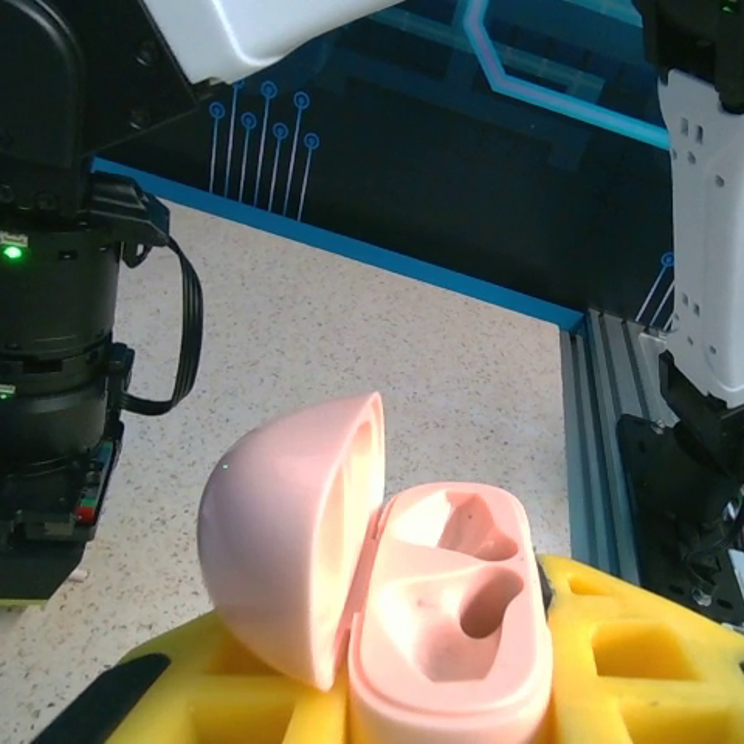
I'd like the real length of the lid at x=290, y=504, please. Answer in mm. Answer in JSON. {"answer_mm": 28}
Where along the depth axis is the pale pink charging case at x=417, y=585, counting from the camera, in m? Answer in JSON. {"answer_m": 0.067}
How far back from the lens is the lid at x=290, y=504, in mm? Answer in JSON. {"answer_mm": 56}
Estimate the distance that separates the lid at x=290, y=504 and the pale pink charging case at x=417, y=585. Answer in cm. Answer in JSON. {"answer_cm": 2.0}
